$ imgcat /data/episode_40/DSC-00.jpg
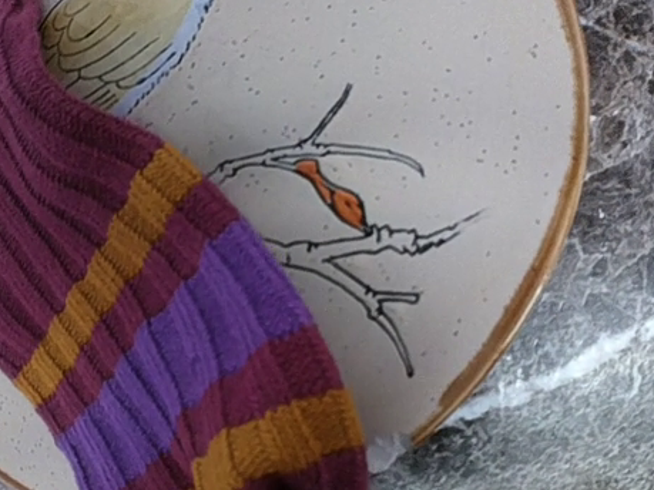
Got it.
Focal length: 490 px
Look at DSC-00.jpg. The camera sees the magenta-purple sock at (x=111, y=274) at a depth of 93 millimeters.
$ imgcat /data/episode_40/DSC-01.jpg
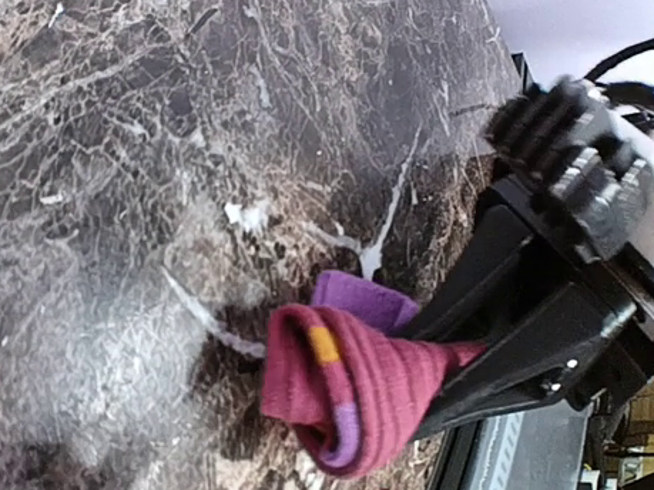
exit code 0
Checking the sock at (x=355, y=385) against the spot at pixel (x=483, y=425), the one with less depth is the sock at (x=355, y=385).
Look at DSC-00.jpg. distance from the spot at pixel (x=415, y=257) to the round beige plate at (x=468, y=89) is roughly 33 millimeters
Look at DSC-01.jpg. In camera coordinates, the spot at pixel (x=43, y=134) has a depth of 100 millimeters.
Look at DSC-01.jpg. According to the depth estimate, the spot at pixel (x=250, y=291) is 148 millimeters from the camera.
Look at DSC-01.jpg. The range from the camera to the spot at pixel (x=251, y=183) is 154 millimeters.
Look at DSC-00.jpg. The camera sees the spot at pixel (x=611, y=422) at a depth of 103 millimeters.
